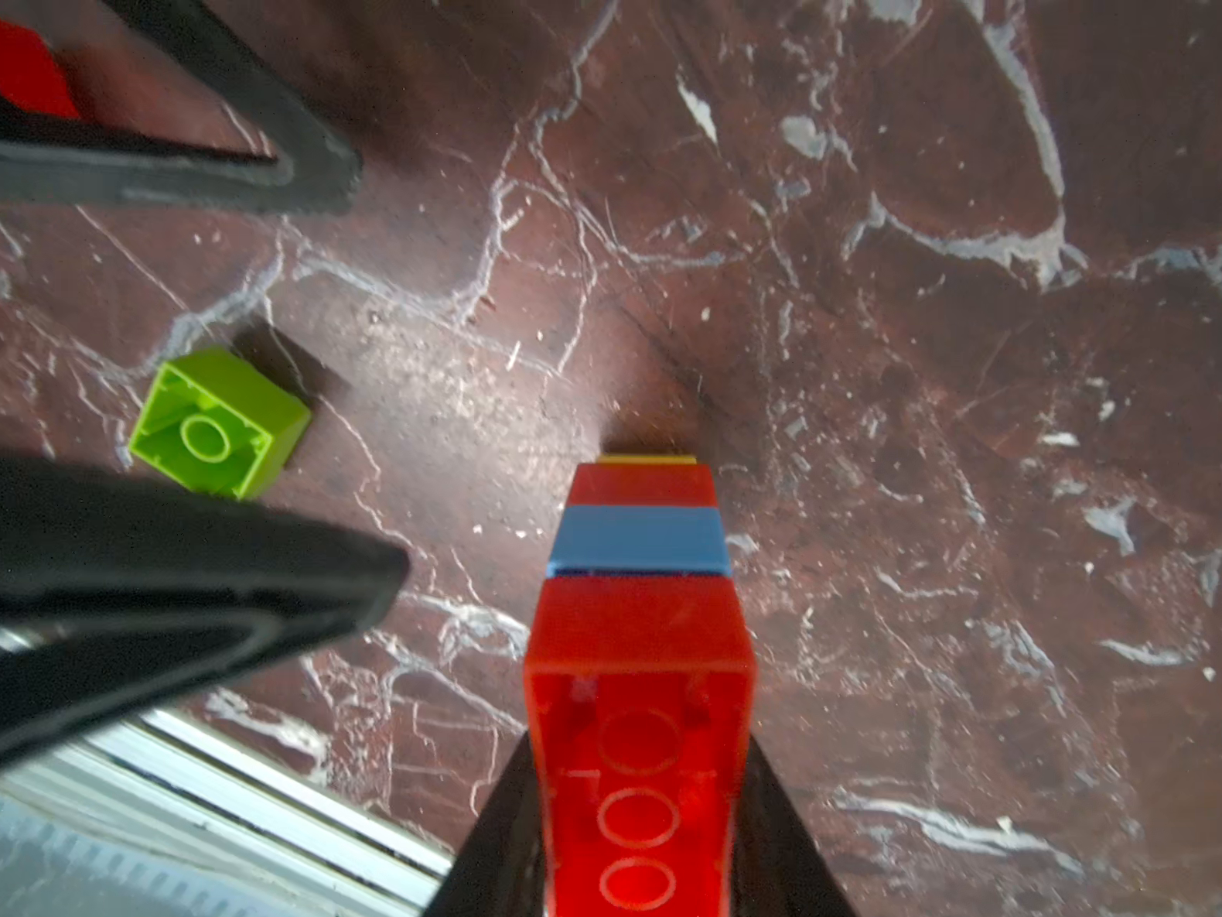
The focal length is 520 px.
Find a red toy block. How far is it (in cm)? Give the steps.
Position in the image: (640, 665)
Edges: (535, 752), (745, 752)
Apparent span = 745 - 535 = 210 px
Real span ≈ 3.1 cm
Depth = focal length * real span / apparent span = 520 * 3.1 / 210 = 7.7 cm
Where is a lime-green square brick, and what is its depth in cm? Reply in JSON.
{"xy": [222, 423], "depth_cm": 14.7}
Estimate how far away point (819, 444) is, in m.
0.17
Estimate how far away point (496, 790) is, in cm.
7.8
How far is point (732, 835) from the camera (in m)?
0.08
